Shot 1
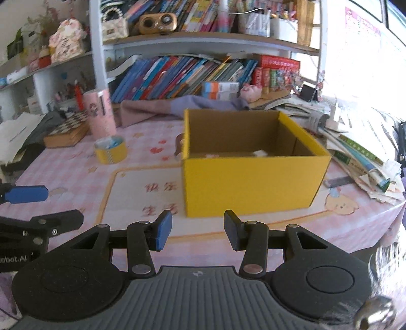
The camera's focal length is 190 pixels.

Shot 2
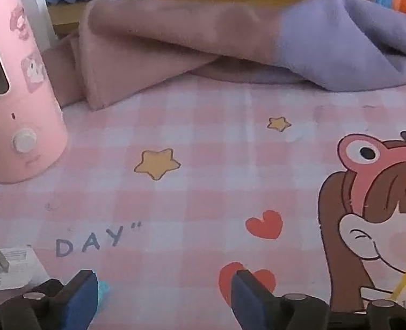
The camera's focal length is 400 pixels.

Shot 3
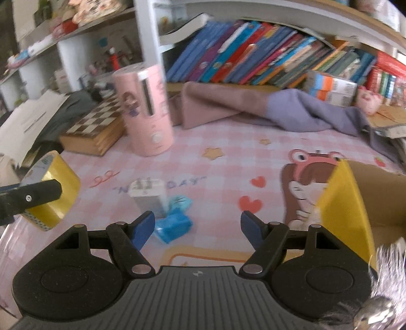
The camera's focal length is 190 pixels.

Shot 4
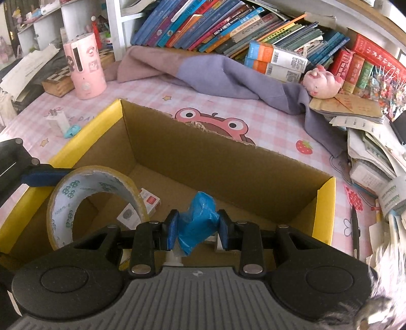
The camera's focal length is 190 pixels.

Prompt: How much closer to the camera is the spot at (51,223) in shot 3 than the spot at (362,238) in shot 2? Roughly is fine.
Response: 122 millimeters

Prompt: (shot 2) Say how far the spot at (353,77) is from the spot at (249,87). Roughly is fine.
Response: Roughly 105 millimeters

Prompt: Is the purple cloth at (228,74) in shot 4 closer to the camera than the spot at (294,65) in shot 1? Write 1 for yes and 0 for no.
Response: 1

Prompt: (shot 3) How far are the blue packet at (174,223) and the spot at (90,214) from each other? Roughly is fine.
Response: Roughly 152 millimeters

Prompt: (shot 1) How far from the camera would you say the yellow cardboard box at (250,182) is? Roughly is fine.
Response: Roughly 272 millimeters

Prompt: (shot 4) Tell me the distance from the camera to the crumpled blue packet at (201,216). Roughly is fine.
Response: Roughly 126 millimeters

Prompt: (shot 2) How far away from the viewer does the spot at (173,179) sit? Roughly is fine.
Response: Roughly 304 millimeters

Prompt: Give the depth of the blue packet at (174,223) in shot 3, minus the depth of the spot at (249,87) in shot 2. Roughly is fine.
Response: -169 millimeters

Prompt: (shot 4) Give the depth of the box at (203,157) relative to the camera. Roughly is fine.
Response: Roughly 198 millimeters

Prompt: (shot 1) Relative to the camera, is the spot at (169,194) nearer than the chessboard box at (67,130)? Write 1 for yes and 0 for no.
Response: 1

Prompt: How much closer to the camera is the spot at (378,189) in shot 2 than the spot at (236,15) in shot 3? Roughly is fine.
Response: 205 millimeters

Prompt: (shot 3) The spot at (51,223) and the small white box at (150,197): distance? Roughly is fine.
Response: Roughly 123 millimeters

